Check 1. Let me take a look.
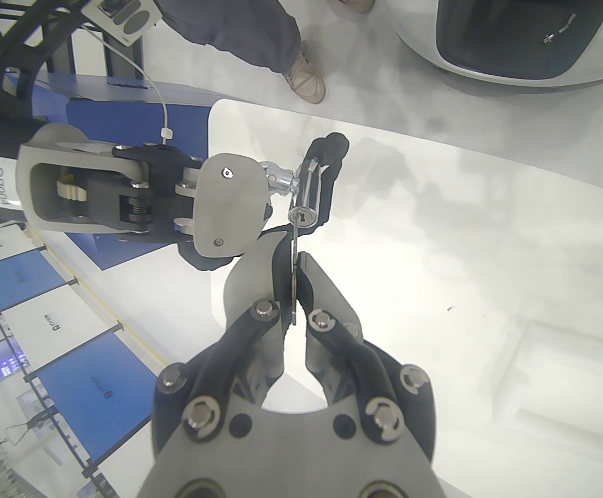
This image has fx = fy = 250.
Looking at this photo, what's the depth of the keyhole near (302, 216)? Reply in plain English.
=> That's 15.0 cm.
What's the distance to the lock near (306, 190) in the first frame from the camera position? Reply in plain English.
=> 16.0 cm.
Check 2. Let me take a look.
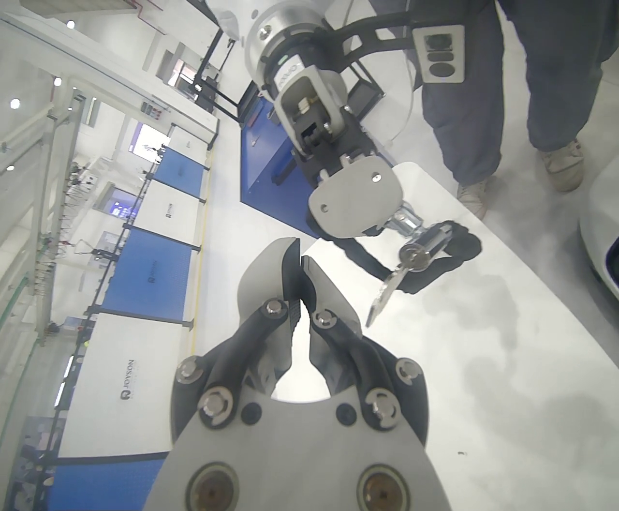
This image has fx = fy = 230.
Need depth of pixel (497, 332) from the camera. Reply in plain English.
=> The camera is 30.8 cm from pixel (497, 332).
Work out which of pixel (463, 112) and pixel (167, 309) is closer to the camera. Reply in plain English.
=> Pixel (463, 112) is nearer.
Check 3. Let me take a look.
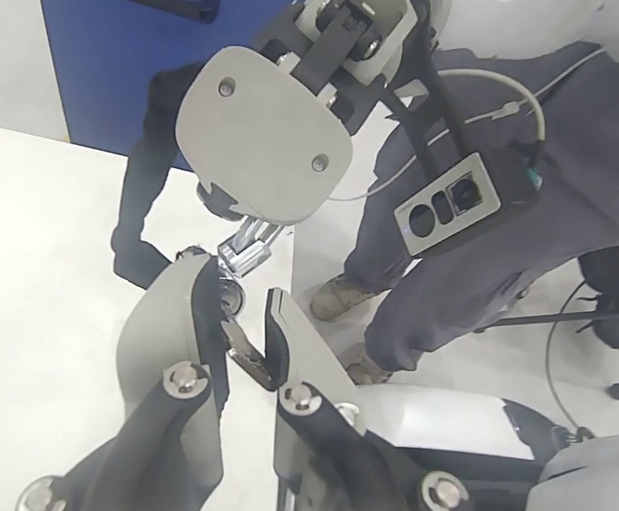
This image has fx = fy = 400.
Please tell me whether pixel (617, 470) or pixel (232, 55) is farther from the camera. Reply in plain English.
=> Pixel (617, 470) is further away.
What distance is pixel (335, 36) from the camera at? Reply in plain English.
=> Roughly 14.1 cm from the viewpoint.
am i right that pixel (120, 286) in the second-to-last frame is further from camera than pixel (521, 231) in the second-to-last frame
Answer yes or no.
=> Yes.
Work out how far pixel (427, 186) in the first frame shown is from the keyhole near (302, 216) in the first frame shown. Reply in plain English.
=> I'd say 25.5 cm.
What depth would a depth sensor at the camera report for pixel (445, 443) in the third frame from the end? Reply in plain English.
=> Maybe 45.8 cm.
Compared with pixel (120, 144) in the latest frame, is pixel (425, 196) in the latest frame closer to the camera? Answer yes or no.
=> Yes.
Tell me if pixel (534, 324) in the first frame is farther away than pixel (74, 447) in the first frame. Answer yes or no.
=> No.
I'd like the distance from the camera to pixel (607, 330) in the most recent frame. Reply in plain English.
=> About 144.0 cm.
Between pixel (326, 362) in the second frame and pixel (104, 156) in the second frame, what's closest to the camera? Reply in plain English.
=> Pixel (326, 362) in the second frame is nearer.
